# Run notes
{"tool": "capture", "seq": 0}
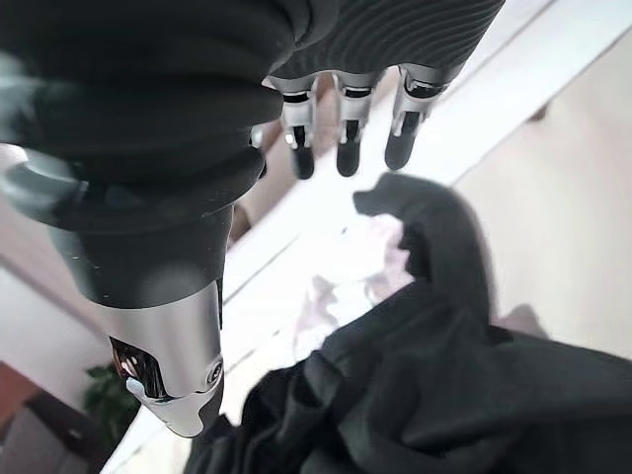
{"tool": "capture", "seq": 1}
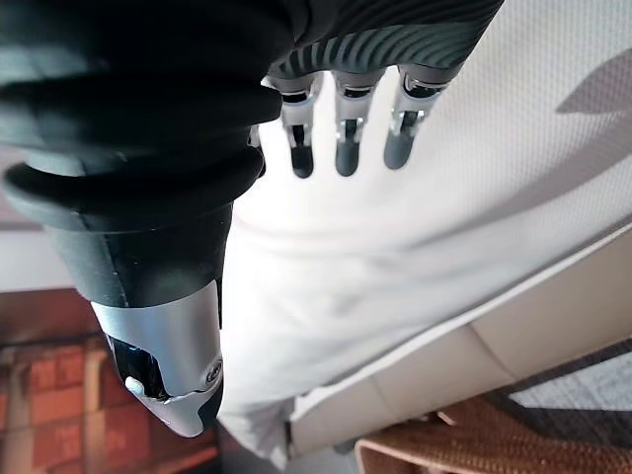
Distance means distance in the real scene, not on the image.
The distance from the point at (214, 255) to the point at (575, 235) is 29.8 cm.
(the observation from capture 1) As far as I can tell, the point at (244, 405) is 66.9 cm from the camera.
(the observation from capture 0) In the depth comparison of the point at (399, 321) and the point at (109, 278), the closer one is the point at (109, 278).
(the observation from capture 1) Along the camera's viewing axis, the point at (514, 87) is 19.0 cm out.
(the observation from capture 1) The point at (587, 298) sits 29.3 cm from the camera.
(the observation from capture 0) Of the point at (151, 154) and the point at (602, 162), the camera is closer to the point at (151, 154).
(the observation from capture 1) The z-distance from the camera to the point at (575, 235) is 25.2 cm.
